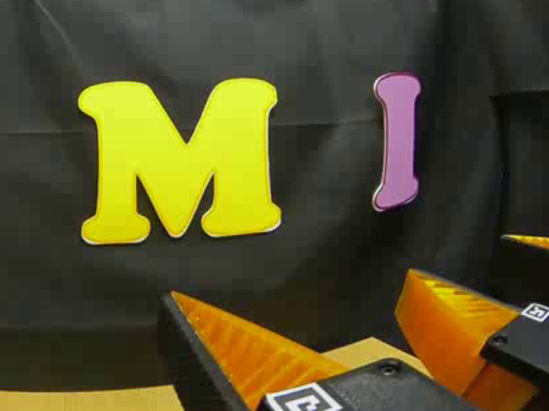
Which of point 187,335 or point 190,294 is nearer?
point 187,335

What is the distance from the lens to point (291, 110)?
70.9 cm

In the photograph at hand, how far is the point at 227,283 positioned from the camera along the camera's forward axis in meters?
0.693

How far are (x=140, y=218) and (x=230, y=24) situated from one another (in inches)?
15.26

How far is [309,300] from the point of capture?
30.88 inches

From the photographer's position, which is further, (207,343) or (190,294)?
(190,294)

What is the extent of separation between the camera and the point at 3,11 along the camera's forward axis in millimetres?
501

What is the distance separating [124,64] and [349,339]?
0.760m

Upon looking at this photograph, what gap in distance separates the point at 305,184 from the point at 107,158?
0.338m

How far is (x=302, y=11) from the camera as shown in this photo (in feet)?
2.336

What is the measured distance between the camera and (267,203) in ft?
2.331

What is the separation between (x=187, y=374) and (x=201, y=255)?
0.550 m

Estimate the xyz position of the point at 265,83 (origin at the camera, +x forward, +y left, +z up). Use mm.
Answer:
(677, 8, 221)

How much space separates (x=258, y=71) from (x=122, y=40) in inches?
9.17

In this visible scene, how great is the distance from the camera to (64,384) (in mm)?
606

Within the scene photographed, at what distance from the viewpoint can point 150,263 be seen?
62.8 centimetres

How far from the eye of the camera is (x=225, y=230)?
68.2cm

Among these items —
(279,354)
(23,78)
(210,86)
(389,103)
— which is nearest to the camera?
(279,354)

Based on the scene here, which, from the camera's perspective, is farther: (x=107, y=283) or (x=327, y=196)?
(x=327, y=196)

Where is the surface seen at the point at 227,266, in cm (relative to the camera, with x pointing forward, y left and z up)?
(68.8, 7.0, -11.0)

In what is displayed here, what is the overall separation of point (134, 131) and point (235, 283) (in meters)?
0.328

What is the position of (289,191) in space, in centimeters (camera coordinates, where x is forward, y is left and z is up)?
(72.0, -2.5, 2.5)

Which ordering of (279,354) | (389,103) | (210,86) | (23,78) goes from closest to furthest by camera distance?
(279,354)
(23,78)
(210,86)
(389,103)
